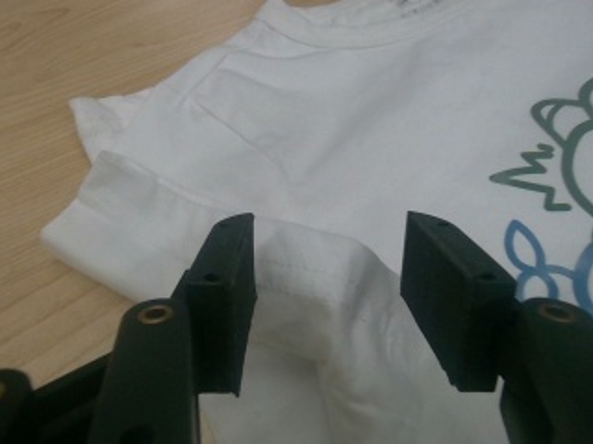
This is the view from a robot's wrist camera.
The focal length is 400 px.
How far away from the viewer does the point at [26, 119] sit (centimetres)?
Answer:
Roughly 17.7 centimetres.
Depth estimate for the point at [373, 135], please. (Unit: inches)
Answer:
Roughly 6.9 inches.
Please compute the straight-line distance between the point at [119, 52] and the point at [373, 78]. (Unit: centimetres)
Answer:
Roughly 12.8 centimetres.
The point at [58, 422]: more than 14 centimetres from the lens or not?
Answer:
No.
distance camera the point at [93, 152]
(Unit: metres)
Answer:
Roughly 0.166 metres.
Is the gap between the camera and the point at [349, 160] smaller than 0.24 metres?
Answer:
Yes.
